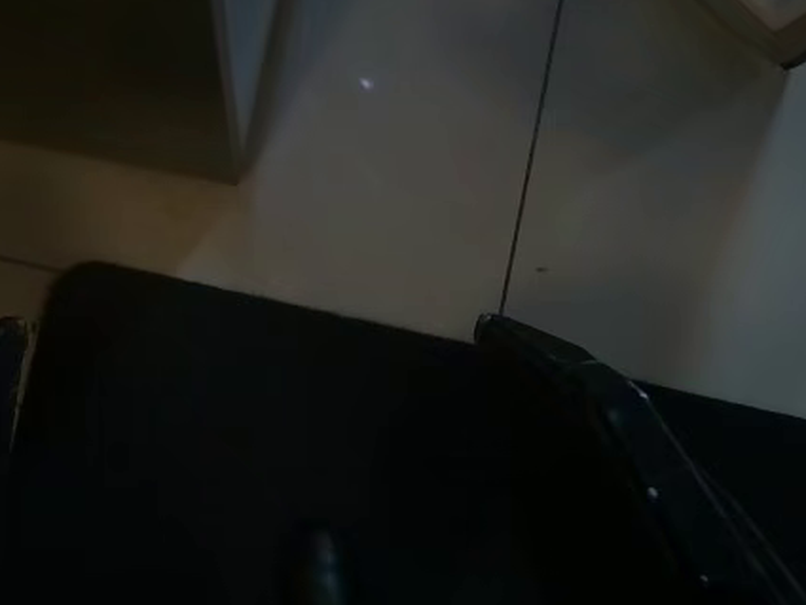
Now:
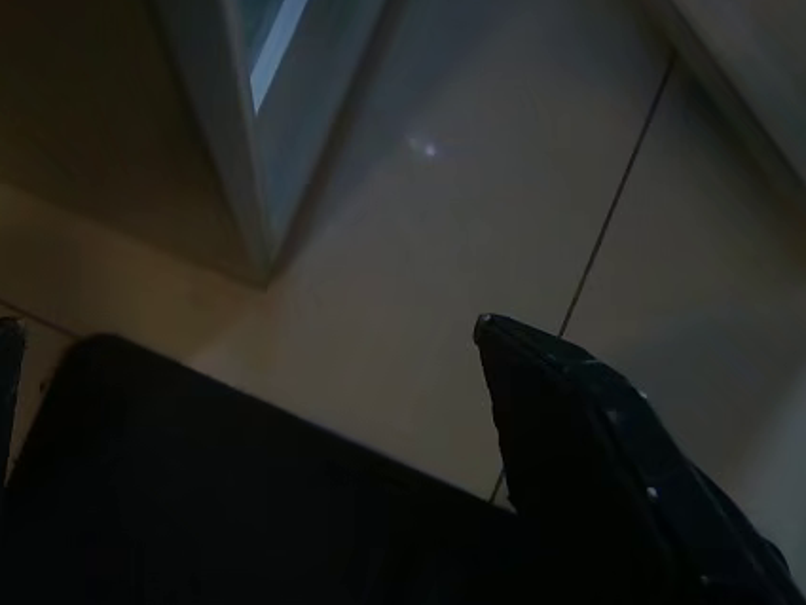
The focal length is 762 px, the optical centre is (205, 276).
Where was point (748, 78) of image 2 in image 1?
out of view
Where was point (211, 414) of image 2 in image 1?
[207, 318]
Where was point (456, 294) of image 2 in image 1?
[422, 158]
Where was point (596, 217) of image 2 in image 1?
[539, 63]
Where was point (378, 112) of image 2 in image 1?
[315, 1]
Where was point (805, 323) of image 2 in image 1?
[748, 125]
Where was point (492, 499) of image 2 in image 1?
hidden
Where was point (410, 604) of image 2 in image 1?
[435, 459]
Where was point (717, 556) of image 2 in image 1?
on the gripper
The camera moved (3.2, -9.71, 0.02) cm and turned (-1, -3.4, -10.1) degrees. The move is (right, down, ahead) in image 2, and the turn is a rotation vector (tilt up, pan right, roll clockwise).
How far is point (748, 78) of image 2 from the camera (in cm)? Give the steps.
In image 1: out of view, so can't triangulate
Estimated depth ≈ 64.7 cm
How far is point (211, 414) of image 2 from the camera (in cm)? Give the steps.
In image 1: (207, 318)
Lens distortion: small
Without the rotation = (207, 318) rotated by (1, 3.4, 10.1) degrees = (246, 308)
Parallax in y = 308 - 414 = -106 px
Pixels from centre = 308 - 276 = 32 px
Depth = (focal length * move down - pixels from centre * move ahead) / parallax = (762 * (-9.71) - 32 * 0.02) / (-106) = (-7399.02 - 0.64) / (-106) = -7399.66 / (-106) = 69.8 cm
